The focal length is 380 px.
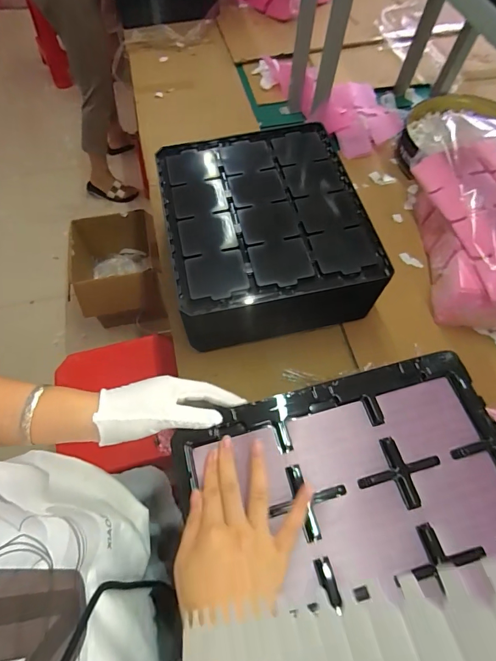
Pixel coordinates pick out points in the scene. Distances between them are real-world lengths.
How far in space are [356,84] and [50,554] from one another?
137.0 cm

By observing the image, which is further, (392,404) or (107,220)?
(107,220)

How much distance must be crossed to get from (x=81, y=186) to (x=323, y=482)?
224.7 cm

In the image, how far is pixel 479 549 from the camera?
15.51 inches

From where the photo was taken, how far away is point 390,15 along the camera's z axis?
4.436 ft

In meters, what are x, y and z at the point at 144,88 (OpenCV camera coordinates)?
(-0.334, -0.782, 1.132)

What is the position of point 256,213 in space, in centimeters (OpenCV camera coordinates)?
(1.4, -21.2, 65.9)

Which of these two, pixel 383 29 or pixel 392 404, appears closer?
pixel 392 404

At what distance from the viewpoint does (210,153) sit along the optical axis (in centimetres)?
72.5

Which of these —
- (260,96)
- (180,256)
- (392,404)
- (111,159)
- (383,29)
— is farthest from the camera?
(111,159)

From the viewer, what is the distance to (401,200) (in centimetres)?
91.7

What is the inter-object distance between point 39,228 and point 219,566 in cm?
211.4

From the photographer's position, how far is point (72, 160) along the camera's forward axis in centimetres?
224.6

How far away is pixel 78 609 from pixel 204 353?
1.498ft

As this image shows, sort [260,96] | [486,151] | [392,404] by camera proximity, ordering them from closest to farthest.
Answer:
[392,404]
[486,151]
[260,96]

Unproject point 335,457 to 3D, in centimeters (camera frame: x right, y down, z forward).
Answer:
(9.1, 13.1, 41.9)

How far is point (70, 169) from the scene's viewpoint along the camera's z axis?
7.325 feet

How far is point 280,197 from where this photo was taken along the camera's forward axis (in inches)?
26.50

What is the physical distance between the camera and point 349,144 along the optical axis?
99.6 cm

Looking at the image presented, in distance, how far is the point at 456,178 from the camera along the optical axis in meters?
0.727

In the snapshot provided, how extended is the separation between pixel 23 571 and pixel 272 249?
0.512 meters

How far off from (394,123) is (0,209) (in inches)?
90.10

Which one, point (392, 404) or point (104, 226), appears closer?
point (392, 404)
